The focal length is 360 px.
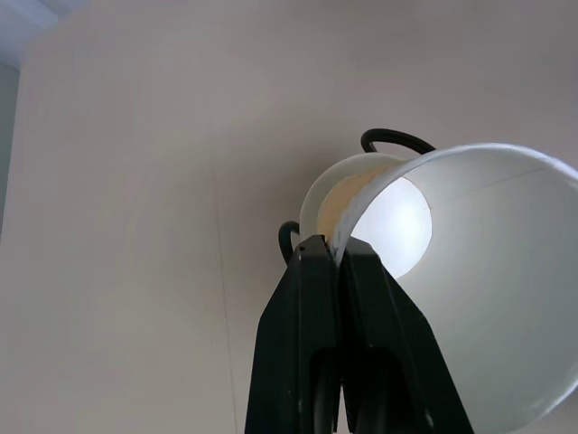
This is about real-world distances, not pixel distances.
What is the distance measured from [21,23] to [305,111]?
0.621 metres

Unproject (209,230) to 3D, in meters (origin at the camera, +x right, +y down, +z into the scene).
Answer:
(-0.089, 0.013, 0.393)

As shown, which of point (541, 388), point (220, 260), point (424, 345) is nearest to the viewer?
point (424, 345)

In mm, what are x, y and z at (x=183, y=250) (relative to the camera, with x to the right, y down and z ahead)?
(-121, 36, 405)

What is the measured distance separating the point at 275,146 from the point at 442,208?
24.4cm

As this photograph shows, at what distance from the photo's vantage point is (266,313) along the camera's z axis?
0.066 meters

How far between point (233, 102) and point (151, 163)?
0.449 feet

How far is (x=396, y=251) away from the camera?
0.530 ft

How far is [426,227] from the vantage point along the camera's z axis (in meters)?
0.158

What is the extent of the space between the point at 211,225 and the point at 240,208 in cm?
4.1

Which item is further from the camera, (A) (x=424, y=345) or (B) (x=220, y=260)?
(B) (x=220, y=260)

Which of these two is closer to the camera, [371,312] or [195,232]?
[371,312]

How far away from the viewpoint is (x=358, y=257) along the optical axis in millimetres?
75

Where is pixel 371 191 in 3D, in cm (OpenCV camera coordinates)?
(1.9, -0.6, 8.2)

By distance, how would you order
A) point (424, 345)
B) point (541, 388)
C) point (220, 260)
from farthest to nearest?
point (220, 260), point (541, 388), point (424, 345)

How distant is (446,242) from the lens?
15.0 cm

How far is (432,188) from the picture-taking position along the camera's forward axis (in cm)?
14.8

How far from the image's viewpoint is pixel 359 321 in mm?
63

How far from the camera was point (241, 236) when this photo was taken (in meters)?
0.372

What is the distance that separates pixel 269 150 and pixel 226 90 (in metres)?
0.105

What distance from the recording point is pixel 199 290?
38.5 centimetres

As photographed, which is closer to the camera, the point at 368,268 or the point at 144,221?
the point at 368,268

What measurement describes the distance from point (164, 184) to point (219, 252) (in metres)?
0.124
